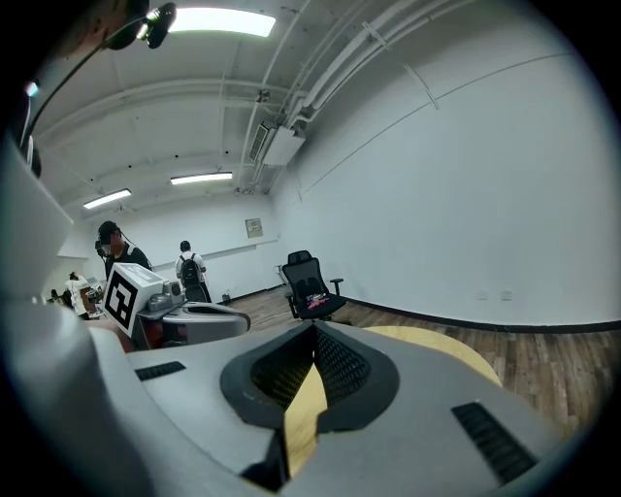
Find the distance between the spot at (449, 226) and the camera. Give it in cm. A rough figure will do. Maybe 101 cm.
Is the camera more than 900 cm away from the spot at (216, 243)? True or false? False.
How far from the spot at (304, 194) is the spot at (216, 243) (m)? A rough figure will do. The distance is about 2.77 m.
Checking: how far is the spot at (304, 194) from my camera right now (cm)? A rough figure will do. Looks like 282 cm.
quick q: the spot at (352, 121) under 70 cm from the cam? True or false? False.
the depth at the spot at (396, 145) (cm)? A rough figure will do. About 120 cm from the camera.
